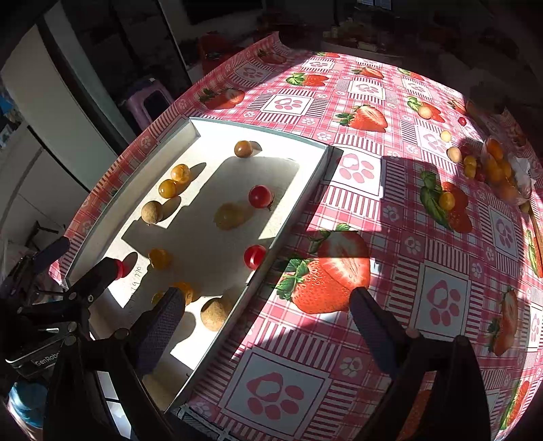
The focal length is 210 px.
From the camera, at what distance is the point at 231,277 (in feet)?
0.584

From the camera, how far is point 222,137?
26.2cm

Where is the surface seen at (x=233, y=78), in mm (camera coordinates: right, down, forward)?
(-67, -322, 348)

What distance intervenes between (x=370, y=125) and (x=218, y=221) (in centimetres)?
24.9

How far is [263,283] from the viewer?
0.573 feet

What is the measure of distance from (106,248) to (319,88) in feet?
1.431

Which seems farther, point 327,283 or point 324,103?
point 324,103

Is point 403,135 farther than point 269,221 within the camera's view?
Yes

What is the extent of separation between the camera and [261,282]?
169mm

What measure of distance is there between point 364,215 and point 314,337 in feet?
0.400

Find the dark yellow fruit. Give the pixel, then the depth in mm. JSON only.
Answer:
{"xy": [243, 149], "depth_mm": 231}

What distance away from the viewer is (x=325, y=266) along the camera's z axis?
6.80 inches

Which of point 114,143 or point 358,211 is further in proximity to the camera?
point 114,143

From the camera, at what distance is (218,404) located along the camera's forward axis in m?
0.129

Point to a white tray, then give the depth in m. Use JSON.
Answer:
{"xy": [307, 193], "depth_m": 0.184}

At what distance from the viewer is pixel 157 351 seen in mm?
70

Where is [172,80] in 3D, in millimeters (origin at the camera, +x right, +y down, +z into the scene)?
(-831, -1352, 1366)

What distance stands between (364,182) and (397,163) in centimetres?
6.5

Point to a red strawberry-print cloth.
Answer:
[441,305]

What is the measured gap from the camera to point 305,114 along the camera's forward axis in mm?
277
